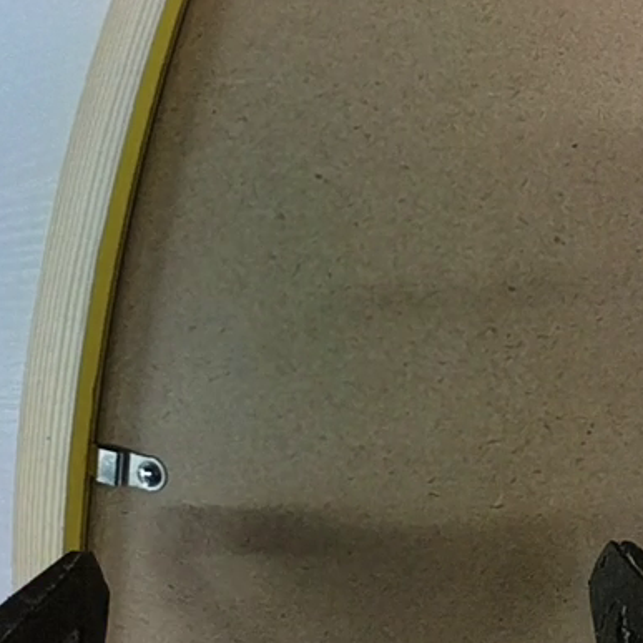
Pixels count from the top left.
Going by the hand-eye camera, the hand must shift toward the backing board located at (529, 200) up.
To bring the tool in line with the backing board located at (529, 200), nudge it right.
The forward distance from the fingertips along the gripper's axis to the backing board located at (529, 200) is 5 cm.
